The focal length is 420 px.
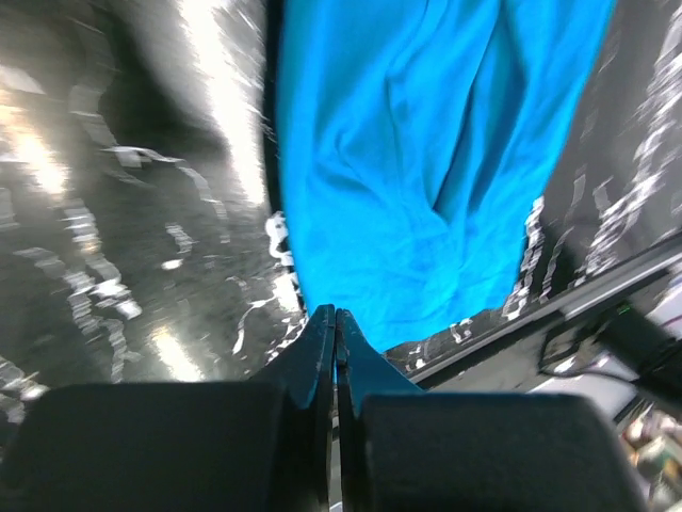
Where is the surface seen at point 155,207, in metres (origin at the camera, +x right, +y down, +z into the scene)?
(-0.085, -0.024, 0.188)

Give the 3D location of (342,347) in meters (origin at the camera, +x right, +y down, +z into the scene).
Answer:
(0.000, 0.022, 0.103)

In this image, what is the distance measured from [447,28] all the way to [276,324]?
0.621 ft

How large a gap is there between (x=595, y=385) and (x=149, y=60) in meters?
0.697

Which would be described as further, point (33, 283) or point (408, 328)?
point (408, 328)

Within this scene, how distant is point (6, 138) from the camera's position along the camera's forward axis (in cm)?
15.0

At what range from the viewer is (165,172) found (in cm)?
18.1

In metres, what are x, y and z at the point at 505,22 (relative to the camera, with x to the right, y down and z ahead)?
(0.083, -0.121, 0.210)

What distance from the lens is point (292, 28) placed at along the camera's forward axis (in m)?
0.165

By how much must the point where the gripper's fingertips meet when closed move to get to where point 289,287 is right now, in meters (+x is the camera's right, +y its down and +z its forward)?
(-0.030, -0.003, 0.101)

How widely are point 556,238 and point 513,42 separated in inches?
7.51

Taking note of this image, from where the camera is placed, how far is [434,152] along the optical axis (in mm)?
228

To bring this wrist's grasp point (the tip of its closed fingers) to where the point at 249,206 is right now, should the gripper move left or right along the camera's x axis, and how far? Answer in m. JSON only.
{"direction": "left", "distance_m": 0.045}

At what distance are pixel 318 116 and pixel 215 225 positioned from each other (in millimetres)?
73

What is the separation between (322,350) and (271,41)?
0.135 m

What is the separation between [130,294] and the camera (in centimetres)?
20.7

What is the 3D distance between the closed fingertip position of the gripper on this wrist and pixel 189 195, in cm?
9.5

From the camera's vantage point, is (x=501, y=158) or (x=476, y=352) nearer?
(x=501, y=158)

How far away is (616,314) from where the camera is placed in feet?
1.529

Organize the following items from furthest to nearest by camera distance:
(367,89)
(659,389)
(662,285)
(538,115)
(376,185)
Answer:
1. (662,285)
2. (659,389)
3. (538,115)
4. (376,185)
5. (367,89)

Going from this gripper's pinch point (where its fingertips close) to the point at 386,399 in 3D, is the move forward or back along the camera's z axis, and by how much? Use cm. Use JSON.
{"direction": "back", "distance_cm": 11.5}

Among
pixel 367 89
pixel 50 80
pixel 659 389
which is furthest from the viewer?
pixel 659 389

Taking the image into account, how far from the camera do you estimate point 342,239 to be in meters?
0.234

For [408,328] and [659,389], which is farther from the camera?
[659,389]

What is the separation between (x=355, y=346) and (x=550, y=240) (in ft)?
0.995

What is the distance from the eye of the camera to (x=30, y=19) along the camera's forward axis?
5.34 inches

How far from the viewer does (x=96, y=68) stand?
150 millimetres
